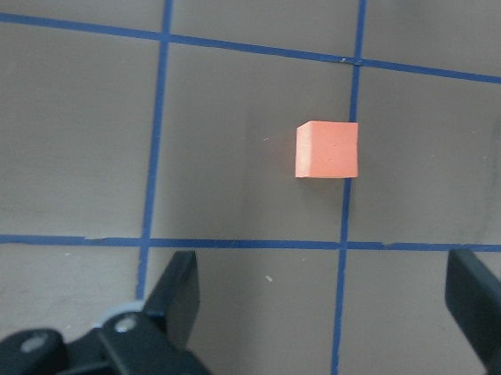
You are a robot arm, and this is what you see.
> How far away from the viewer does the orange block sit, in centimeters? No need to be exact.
The z-distance from the camera to the orange block is 46 centimeters.
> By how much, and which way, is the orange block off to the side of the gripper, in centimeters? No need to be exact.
Measured left/right from the fingertips, the orange block sits 2 centimeters right.
